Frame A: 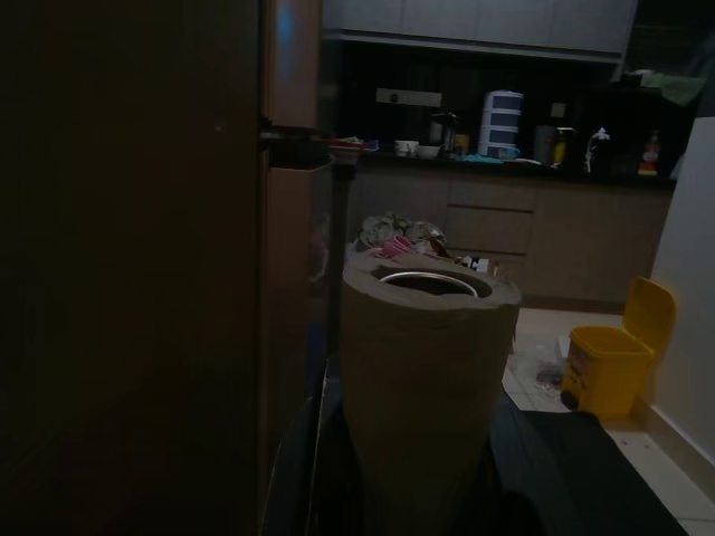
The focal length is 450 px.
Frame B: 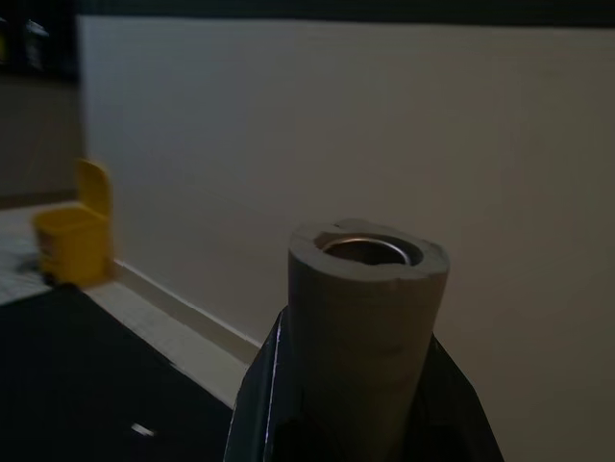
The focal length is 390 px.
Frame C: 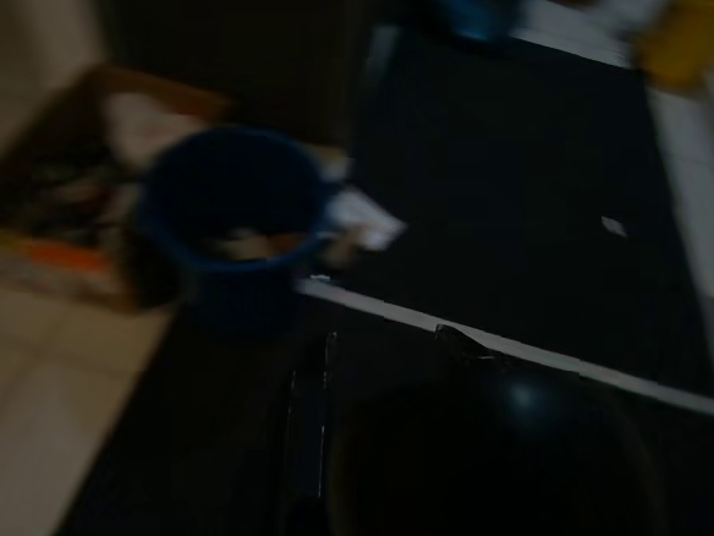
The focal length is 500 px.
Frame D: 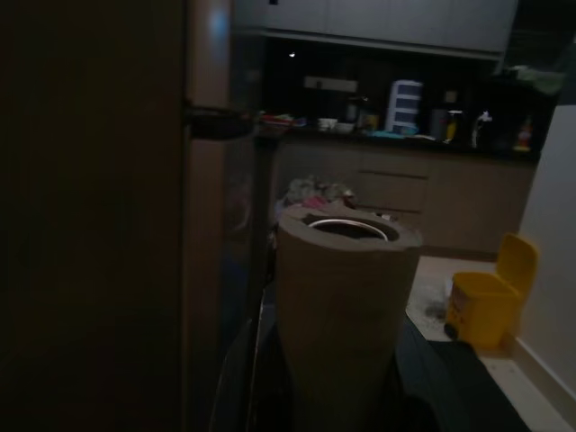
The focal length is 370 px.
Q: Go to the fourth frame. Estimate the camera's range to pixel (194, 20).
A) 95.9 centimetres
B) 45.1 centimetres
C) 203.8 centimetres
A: B) 45.1 centimetres
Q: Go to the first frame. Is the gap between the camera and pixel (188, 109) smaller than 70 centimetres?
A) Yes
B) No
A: A) Yes
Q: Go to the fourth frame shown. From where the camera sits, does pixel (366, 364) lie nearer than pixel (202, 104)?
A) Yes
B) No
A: A) Yes
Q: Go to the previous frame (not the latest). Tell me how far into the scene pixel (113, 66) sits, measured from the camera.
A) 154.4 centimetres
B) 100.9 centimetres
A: B) 100.9 centimetres
